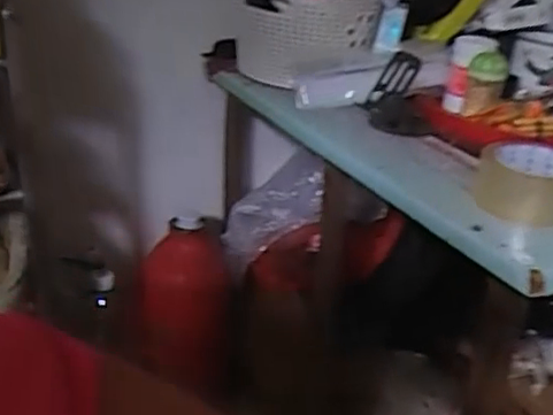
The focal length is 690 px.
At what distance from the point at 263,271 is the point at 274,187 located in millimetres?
136

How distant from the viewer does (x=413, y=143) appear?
0.81 meters

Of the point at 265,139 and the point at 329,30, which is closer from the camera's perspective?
the point at 329,30

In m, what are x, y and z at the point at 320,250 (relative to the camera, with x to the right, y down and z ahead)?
(0.068, 0.066, 1.064)

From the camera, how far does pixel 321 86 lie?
911mm

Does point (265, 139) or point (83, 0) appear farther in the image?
point (265, 139)

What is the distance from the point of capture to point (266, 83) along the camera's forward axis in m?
0.94

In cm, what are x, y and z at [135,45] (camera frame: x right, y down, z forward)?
(-21.9, -25.0, 108.9)

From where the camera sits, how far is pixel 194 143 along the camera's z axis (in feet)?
3.94

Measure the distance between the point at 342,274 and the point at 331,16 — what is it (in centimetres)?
38.9

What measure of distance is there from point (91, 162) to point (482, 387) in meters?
0.69

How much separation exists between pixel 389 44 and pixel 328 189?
0.22m

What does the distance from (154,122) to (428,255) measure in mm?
516

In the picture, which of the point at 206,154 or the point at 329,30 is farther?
the point at 206,154

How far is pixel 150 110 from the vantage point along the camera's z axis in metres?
1.18

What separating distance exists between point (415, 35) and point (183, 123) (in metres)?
0.42

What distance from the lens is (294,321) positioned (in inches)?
42.81

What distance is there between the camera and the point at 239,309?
110.5cm

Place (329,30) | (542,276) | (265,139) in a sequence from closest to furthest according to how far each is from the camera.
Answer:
(542,276) → (329,30) → (265,139)

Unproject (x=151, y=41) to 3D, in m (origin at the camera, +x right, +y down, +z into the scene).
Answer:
(-0.192, -0.253, 1.079)

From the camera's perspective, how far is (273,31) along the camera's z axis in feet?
3.03

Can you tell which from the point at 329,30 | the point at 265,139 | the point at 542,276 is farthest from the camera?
the point at 265,139

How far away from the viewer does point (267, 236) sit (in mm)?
1088
